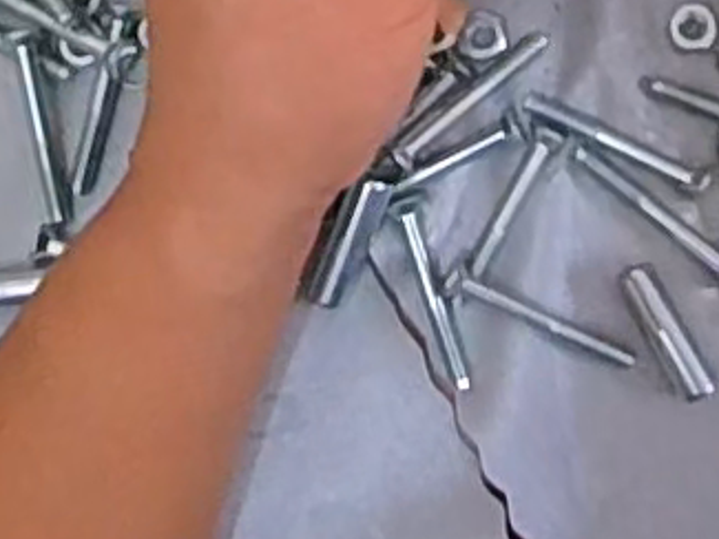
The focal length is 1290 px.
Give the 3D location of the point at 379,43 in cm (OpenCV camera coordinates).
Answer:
(0.4, -4.8, 27.4)

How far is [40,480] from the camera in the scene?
30.6 cm

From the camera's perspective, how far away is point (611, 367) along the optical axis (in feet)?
1.170

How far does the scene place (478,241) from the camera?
0.359 m

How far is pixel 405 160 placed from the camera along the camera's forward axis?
13.91 inches

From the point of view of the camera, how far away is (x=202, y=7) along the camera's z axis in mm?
273

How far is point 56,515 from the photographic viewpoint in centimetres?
30.8

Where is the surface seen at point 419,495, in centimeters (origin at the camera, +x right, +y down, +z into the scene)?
(1.7, 6.3, 36.4)

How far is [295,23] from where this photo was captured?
0.877ft

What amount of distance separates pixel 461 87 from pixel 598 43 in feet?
0.132

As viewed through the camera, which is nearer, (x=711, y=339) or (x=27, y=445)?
(x=27, y=445)

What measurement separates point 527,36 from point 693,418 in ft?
0.381

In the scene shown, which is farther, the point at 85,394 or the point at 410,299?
the point at 410,299

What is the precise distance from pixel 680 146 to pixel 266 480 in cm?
15.0

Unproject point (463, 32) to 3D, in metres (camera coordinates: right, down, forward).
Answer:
(0.029, -0.066, 0.356)

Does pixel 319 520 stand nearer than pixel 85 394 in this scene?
No

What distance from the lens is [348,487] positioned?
1.210ft

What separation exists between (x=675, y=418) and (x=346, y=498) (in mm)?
95

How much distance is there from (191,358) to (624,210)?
130 mm

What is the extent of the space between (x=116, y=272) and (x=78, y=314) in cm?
1.4

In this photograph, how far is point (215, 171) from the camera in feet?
0.918
